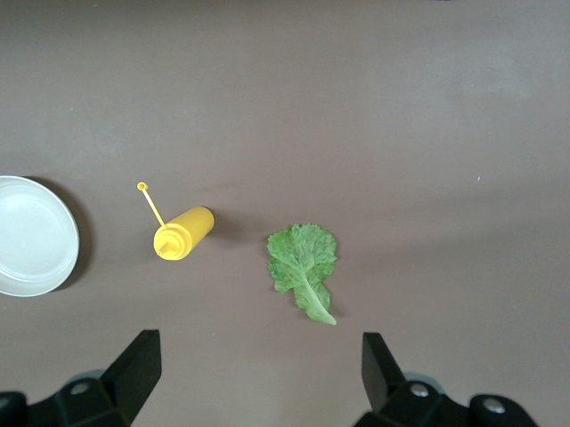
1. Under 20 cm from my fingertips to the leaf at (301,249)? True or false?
false
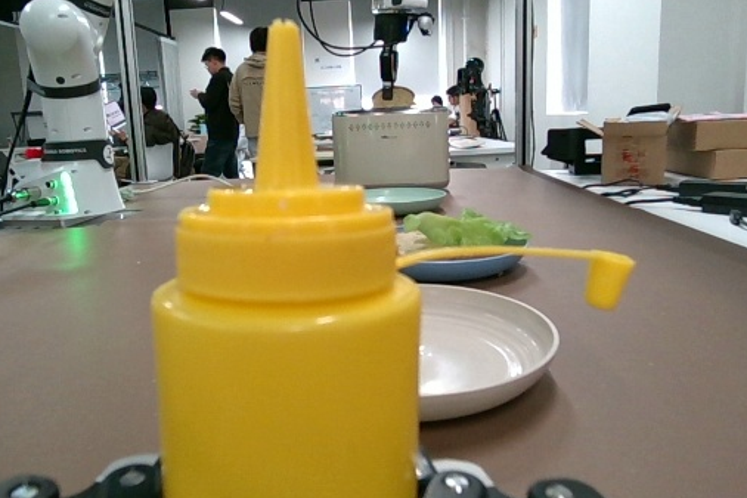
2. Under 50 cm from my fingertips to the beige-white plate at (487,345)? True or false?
true
